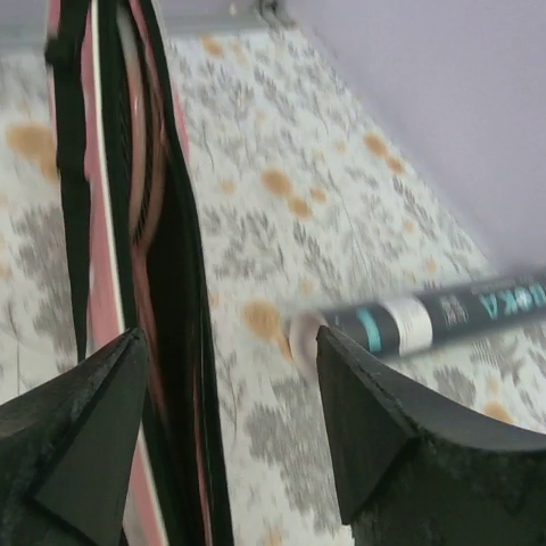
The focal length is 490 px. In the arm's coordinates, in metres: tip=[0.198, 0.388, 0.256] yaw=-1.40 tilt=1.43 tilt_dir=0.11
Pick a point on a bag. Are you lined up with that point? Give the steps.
Bag: at (126, 281)
Going straight down, the gripper lands at: (101, 476)
Error right in the image ≈ -0.025 m (measured in the arm's xy plane; from this camera angle, the point appears right of the landing spot)
Error up in the image ≈ 0.048 m
Image right, in the arm's axes = (cos(yaw), sin(yaw)) = (cos(-1.40), sin(-1.40)) = (0.170, -0.985)
Image up, in the arm's axes = (-sin(yaw), cos(yaw)) = (0.985, 0.170)
Move = error right * image right + error up * image up = -0.025 * (0.170, -0.985) + 0.048 * (0.985, 0.170) = (0.043, 0.033) m
Goal = tip + move = (0.198, 0.388) + (0.043, 0.033) = (0.241, 0.421) m
Length of the move = sqrt(0.043^2 + 0.033^2) = 0.054 m
Lined up (within 0.02 m)? 0.054 >= 0.02, so no
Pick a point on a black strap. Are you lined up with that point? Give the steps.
Black strap: at (63, 50)
Going straight down, the gripper lands at: (101, 476)
Error right in the image ≈ -0.074 m
Error up in the image ≈ 0.168 m
Image right, in the arm's axes = (cos(yaw), sin(yaw)) = (cos(-1.40), sin(-1.40)) = (0.170, -0.985)
Image up, in the arm's axes = (-sin(yaw), cos(yaw)) = (0.985, 0.170)
Move = error right * image right + error up * image up = -0.074 * (0.170, -0.985) + 0.168 * (0.985, 0.170) = (0.153, 0.101) m
Goal = tip + move = (0.198, 0.388) + (0.153, 0.101) = (0.351, 0.489) m
Length of the move = sqrt(0.153^2 + 0.101^2) = 0.183 m
Lined up (within 0.02 m)? 0.183 >= 0.02, so no
